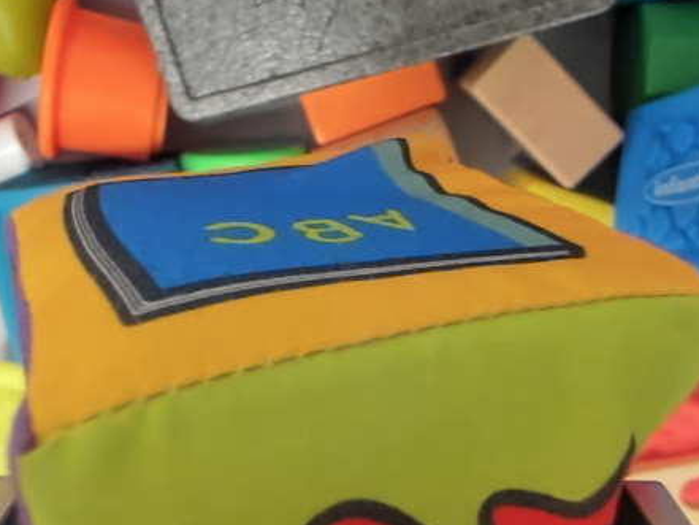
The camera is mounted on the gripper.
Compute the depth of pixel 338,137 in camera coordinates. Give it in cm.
26.5 cm
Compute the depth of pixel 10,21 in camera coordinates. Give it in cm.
24.4 cm
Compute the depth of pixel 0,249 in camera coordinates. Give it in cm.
24.0 cm
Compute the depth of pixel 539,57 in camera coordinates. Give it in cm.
23.4 cm
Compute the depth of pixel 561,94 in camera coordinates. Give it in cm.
23.7 cm
